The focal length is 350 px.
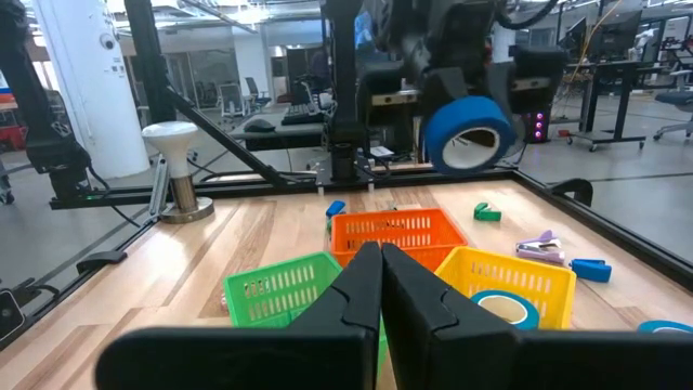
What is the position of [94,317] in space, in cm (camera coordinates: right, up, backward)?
(-28.6, -13.7, -39.4)

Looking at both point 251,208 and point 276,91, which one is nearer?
point 251,208

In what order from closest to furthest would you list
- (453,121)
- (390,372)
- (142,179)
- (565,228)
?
(453,121)
(390,372)
(565,228)
(142,179)

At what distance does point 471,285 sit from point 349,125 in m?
0.423

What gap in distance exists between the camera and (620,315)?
1.130 ft

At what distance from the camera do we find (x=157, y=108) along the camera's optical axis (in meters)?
0.696

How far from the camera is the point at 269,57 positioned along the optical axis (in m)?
4.100

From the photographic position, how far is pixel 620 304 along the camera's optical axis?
0.360m

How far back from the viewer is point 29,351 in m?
0.349

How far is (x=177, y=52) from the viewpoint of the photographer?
12.823ft

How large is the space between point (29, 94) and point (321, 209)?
54.5 centimetres

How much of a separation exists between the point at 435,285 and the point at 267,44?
4470mm

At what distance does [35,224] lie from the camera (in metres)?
2.626

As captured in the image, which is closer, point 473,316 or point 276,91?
point 473,316

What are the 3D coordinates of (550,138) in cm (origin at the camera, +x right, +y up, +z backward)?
(232.8, 67.6, -401.0)

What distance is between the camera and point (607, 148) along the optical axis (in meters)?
3.567

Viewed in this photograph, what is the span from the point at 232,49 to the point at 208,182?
12.204 feet
